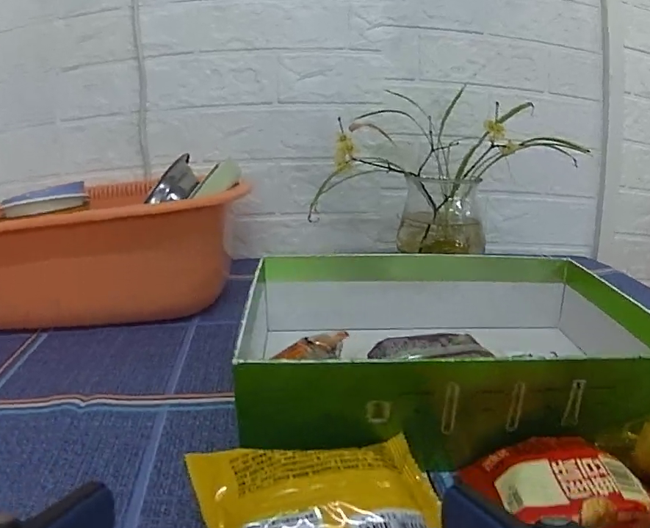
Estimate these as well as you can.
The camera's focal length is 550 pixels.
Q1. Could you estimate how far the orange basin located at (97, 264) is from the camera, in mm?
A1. 460 mm

